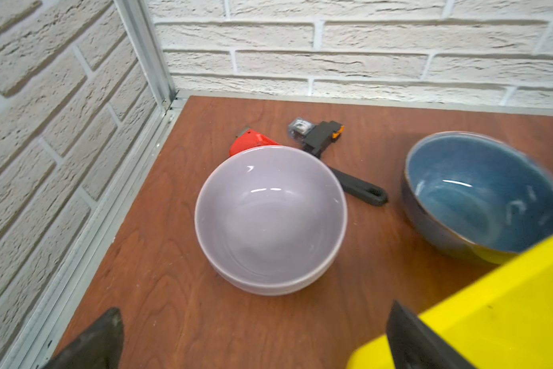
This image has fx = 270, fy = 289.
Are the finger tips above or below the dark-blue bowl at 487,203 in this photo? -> Below
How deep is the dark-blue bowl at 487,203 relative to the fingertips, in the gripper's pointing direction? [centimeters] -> Approx. 19.8 centimeters
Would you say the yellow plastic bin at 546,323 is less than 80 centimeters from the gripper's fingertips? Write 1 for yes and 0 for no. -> 1
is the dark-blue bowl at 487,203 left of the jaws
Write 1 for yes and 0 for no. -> 0
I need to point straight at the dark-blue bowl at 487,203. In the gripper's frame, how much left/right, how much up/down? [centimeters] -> Right 27.6 centimeters, down 9.3 centimeters
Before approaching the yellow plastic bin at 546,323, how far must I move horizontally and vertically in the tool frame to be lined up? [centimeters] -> Right 26.2 centimeters, down 13.9 centimeters
